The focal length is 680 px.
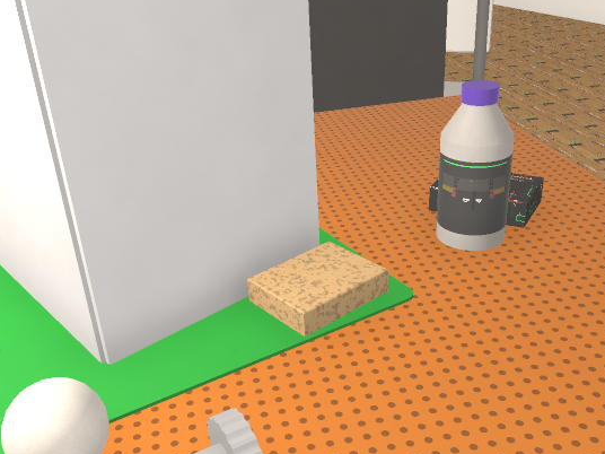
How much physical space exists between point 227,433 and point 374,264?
226 millimetres

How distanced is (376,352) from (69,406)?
0.212 metres

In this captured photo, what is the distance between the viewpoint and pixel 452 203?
0.587 metres

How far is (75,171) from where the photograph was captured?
1.348 feet

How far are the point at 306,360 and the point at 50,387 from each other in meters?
0.176

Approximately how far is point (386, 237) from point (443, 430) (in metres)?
0.247

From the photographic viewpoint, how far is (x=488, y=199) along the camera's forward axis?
574 millimetres

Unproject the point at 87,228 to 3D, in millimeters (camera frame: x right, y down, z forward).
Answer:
(-137, 1, 428)

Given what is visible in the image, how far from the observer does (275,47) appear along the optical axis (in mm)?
486

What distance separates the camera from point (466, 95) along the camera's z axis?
21.90 inches

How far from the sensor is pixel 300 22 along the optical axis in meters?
0.494

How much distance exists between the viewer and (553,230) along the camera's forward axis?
621 millimetres

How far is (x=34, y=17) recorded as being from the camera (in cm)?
36.8

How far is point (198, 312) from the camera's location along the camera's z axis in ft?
1.684

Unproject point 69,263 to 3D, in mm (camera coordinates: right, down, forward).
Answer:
(-157, 25, 451)

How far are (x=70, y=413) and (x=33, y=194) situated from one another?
6.74 inches

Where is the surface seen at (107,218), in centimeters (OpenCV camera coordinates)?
(-12.6, -0.5, 43.6)
